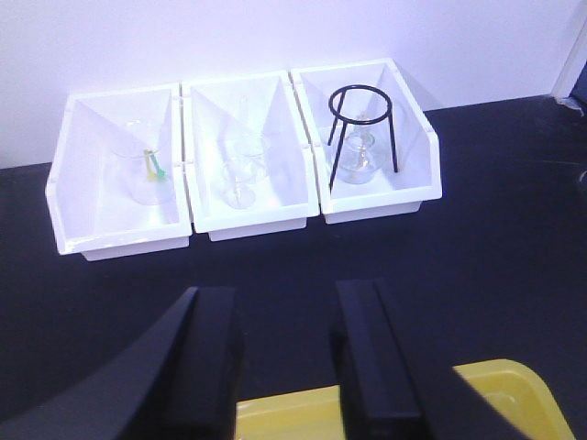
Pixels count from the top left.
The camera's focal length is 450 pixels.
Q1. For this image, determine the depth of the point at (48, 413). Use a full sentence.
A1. The distance from the camera to the point at (48, 413) is 6.6 centimetres.

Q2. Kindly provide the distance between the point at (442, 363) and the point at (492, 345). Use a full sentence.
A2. The distance from the point at (442, 363) to the point at (492, 345) is 48.9 centimetres.

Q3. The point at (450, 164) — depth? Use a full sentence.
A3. From the viewpoint of this photo, the point at (450, 164) is 69.8 centimetres away.

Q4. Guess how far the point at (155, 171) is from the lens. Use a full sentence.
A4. The depth of the point at (155, 171) is 63.8 centimetres.

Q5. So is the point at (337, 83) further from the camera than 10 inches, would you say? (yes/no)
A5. Yes

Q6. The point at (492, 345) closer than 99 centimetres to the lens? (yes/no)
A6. Yes

